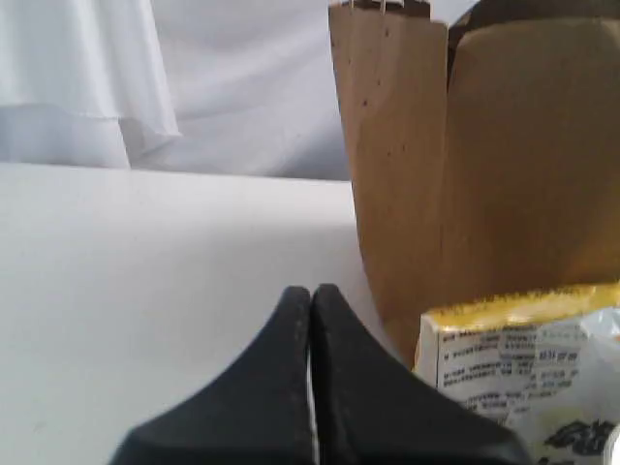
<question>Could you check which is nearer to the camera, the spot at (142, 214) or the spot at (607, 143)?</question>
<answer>the spot at (607, 143)</answer>
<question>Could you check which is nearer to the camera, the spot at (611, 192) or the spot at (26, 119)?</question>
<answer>the spot at (611, 192)</answer>
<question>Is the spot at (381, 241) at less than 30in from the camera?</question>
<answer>yes</answer>
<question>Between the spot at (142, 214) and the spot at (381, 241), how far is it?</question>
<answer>about 13.3in</answer>
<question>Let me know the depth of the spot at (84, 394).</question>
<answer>about 14.1in</answer>
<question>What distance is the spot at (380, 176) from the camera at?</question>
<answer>about 15.0in</answer>
